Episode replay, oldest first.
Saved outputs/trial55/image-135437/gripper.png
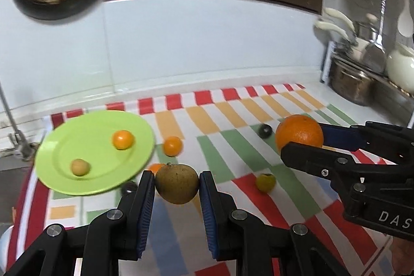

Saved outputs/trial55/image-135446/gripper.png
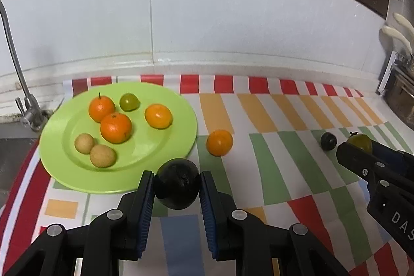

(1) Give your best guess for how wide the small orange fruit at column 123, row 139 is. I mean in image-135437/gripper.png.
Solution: Close to 3.8 cm.
